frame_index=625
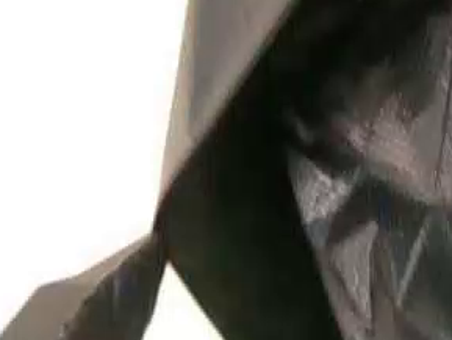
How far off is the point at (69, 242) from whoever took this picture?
24 cm.

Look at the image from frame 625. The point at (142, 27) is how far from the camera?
21 cm.

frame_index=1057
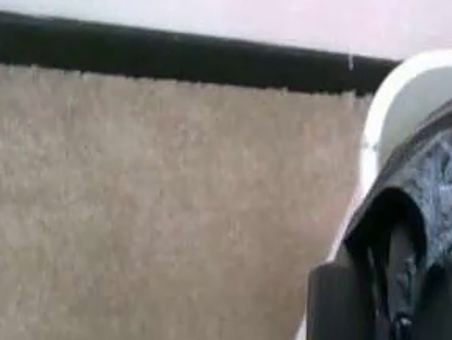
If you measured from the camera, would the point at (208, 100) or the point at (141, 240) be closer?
The point at (141, 240).

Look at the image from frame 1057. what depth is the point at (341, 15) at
65 cm.

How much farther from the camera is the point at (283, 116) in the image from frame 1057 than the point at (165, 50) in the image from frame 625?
47 cm.

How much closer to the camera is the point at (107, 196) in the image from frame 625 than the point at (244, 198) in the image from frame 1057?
37 cm.

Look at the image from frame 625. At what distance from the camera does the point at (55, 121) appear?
22 cm.

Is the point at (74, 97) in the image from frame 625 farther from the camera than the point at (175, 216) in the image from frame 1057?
Nope.

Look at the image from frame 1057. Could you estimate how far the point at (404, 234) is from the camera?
12 cm.

